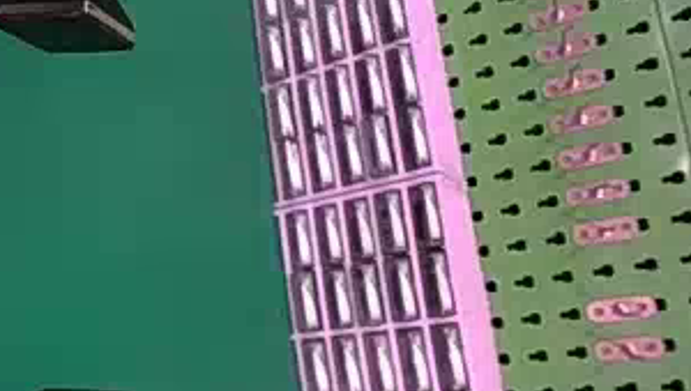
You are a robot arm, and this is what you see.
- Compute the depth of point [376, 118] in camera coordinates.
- 594 millimetres
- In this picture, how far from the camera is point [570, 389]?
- 614 millimetres
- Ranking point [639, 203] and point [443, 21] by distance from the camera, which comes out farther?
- Point [443, 21]
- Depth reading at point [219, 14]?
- 637 millimetres
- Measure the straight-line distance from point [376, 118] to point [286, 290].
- 243 millimetres
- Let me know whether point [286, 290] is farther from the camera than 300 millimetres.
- Yes
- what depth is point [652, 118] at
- 609 millimetres
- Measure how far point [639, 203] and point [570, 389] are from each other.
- 254 millimetres
